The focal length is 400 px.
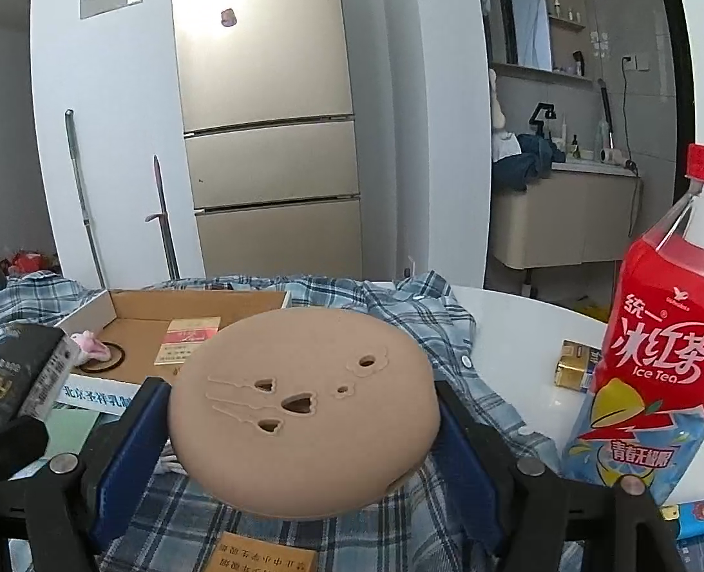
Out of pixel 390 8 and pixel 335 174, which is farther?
pixel 390 8

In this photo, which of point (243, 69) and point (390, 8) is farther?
point (390, 8)

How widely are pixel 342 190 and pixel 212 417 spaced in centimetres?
115.7

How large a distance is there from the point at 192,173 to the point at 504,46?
5.178 feet

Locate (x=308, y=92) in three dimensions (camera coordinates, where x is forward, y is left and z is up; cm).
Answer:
(107.2, 11.5, 57.4)

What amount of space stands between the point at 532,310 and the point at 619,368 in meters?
0.293

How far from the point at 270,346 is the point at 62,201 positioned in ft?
6.585

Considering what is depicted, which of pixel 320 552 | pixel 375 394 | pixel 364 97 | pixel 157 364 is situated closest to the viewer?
pixel 375 394

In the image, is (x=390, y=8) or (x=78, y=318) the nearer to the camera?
(x=78, y=318)

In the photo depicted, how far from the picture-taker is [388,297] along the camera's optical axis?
0.410m

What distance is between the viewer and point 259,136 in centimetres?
110.5

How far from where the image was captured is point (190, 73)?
99.8 centimetres

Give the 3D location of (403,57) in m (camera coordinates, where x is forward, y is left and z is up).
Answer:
(1.334, -0.226, 0.871)

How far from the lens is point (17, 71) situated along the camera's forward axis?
7.140ft

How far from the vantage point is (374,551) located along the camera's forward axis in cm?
18.7

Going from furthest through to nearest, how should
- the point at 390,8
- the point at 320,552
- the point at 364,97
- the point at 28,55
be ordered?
1. the point at 28,55
2. the point at 364,97
3. the point at 390,8
4. the point at 320,552

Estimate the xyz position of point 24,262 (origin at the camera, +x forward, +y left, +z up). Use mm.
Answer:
(2223, 2435, 171)

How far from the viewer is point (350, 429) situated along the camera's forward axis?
93 millimetres

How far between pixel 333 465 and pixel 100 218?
1944 millimetres

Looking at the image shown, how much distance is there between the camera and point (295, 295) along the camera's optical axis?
449 millimetres

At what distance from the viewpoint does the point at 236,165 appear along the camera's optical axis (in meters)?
1.129

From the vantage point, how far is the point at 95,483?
0.201ft

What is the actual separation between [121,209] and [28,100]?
240.1 centimetres
